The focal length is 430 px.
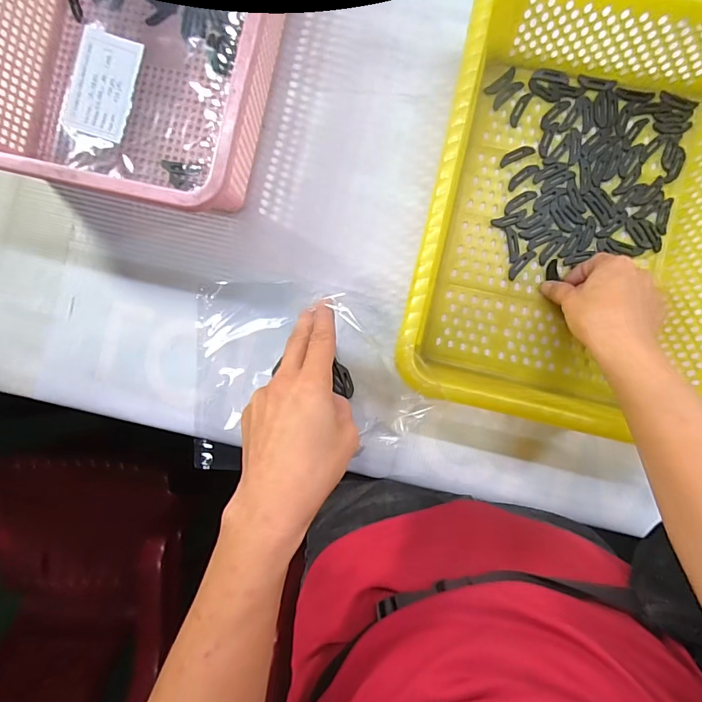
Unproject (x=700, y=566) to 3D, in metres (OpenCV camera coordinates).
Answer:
(0.206, 0.127, 0.254)

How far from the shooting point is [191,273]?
463 mm

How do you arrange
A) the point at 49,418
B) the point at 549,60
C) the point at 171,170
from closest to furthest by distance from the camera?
the point at 549,60
the point at 171,170
the point at 49,418

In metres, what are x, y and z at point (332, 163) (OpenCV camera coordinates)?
(-0.019, -0.194, 0.446)

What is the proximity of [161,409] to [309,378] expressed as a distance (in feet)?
0.885

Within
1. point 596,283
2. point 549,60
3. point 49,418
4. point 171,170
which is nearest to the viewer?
point 596,283

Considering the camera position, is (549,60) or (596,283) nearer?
(596,283)

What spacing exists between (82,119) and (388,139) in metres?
0.331

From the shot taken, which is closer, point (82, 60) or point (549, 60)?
point (549, 60)

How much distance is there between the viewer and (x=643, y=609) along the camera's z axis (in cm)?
28.1

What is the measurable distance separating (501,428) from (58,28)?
64.5cm

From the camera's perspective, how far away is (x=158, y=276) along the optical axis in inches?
18.27

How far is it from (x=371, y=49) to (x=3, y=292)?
476mm

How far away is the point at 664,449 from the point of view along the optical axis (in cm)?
27.8

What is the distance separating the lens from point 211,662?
0.740 feet

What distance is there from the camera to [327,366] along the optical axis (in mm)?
282

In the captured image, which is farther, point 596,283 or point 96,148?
point 96,148

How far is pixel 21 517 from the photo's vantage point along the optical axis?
0.861m

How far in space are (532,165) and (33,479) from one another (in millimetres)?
1039

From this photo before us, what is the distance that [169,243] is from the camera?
46.5cm

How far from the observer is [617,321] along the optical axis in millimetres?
321

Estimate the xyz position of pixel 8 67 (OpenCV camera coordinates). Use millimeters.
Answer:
(-355, -294, 447)
